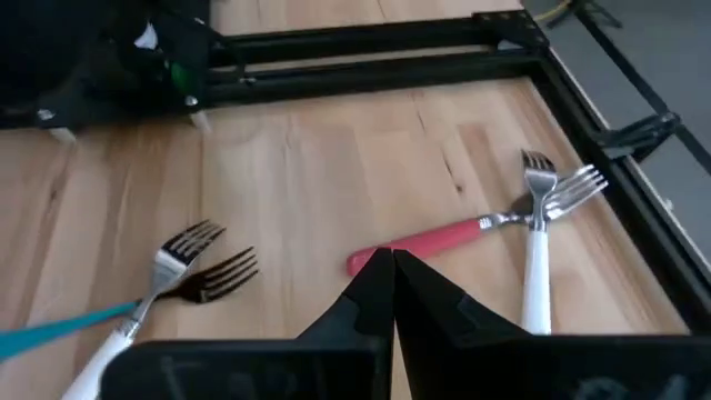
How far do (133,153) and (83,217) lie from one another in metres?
0.057

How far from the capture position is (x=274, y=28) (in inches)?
13.22

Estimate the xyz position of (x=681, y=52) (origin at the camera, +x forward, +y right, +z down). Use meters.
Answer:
(1.565, 1.402, -0.646)

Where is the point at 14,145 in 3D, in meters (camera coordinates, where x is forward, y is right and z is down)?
(0.270, -0.263, -0.042)

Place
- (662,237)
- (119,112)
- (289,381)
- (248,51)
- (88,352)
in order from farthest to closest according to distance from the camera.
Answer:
(248,51) > (119,112) > (662,237) > (88,352) > (289,381)

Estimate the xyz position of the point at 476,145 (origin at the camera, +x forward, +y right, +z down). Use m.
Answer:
(0.284, 0.090, -0.043)

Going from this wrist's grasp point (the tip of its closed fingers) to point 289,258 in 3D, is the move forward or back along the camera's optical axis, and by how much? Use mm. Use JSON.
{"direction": "forward", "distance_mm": 123}

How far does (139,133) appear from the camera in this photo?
0.279 m

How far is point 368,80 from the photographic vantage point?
11.90 inches

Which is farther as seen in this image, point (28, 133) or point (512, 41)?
point (512, 41)

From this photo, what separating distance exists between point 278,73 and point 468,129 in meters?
0.163

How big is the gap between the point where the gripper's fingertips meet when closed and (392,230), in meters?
0.136

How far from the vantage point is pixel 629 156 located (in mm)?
259

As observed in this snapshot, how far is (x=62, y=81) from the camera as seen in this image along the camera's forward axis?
0.271 metres

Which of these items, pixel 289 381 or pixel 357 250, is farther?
pixel 357 250

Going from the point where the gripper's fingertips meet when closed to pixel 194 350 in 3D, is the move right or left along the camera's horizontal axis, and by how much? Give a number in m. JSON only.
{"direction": "left", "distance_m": 0.027}

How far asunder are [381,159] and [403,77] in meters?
0.082

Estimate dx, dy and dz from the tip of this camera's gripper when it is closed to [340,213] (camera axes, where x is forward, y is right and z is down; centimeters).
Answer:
(14.1, -2.5, -0.9)

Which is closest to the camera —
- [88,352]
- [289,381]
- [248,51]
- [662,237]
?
[289,381]

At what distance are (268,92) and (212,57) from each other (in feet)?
0.192

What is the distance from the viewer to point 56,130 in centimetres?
27.1

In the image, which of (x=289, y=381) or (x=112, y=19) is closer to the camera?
(x=289, y=381)

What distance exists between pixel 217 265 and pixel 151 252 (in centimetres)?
4.6

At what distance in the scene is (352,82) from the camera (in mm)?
302

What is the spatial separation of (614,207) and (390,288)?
9.87 inches

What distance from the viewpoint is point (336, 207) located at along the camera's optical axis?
252 millimetres

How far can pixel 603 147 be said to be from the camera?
261 millimetres
